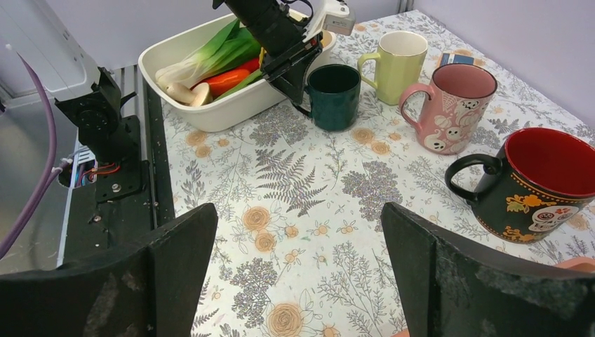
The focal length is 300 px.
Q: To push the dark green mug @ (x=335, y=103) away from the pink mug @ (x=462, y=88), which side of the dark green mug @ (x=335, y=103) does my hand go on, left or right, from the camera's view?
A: right
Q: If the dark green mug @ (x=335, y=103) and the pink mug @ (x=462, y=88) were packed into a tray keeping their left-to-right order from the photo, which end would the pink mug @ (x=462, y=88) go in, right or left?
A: right
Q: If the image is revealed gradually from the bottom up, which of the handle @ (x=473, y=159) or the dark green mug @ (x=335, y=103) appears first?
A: the handle
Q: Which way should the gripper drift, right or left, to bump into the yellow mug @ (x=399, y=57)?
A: right
